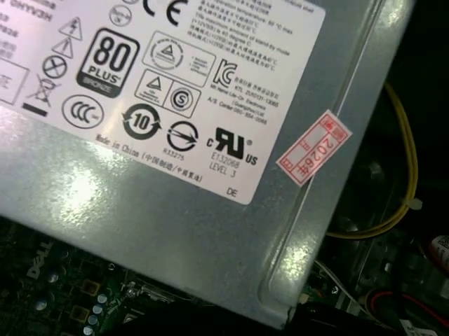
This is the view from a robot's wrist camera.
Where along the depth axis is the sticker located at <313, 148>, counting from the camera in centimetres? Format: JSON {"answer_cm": 5.4}
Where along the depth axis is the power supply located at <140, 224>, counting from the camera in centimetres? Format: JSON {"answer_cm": 5.2}
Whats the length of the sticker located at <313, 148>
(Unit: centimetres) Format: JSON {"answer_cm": 1.5}
